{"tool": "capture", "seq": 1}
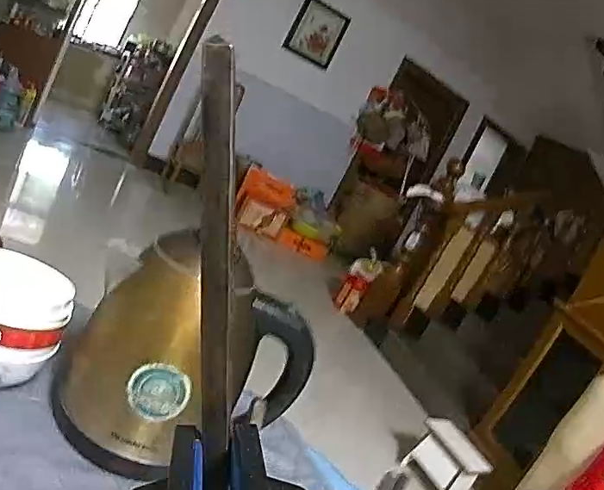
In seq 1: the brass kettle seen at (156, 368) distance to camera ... 0.40 metres
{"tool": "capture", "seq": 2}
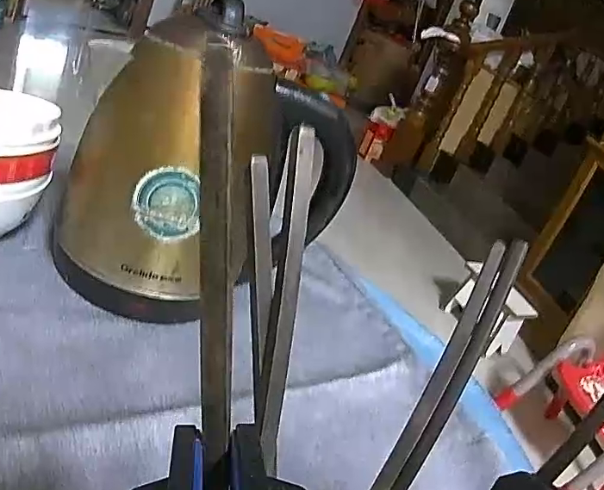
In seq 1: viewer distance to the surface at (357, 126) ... 5.02 metres
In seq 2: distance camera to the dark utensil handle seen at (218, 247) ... 0.10 metres
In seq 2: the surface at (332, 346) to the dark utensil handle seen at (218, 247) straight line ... 0.36 metres
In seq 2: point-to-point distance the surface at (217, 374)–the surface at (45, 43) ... 3.81 metres
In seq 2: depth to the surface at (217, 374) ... 0.10 metres
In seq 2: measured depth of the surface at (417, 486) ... 0.35 metres
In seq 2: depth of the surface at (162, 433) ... 0.30 metres
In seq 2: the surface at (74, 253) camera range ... 0.36 metres
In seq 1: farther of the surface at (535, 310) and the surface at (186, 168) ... the surface at (186, 168)
